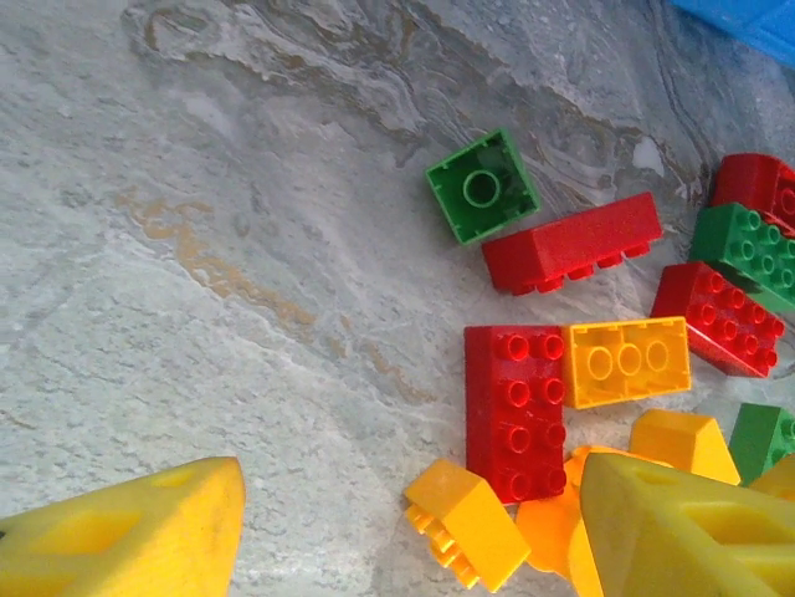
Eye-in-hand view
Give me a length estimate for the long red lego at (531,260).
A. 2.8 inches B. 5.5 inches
A.
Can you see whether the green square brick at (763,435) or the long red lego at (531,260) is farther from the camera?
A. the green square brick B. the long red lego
A.
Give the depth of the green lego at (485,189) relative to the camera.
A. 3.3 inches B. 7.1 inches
B.
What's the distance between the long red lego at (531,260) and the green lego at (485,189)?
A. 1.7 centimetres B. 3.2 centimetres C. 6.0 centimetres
B.
